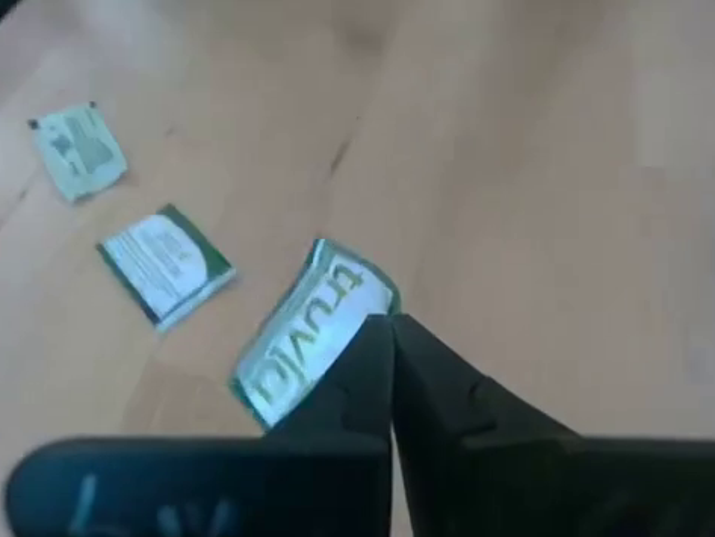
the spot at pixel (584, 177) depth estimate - 24.7 centimeters
